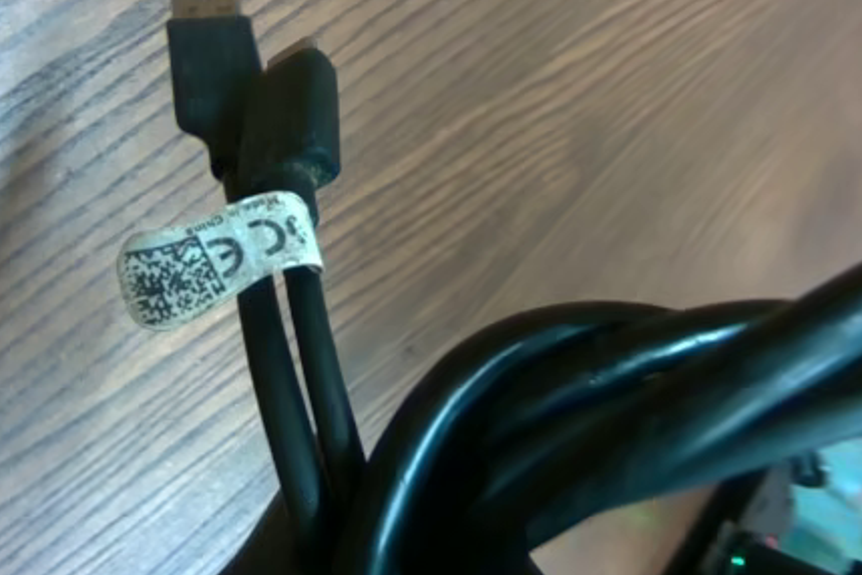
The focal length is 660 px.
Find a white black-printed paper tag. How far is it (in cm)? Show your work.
Position in the image: (187, 264)
Opposite edges: (123, 290), (311, 231)
Size in the image = √((311 - 123)² + (290 - 231)²) = 197 px
Actual size ≈ 2.2 cm
Depth = focal length × actual size / size in the image = 660 × 2.2 / 197 = 7.4 cm
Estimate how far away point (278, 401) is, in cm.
7.6
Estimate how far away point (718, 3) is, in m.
0.45
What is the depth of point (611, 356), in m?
0.09
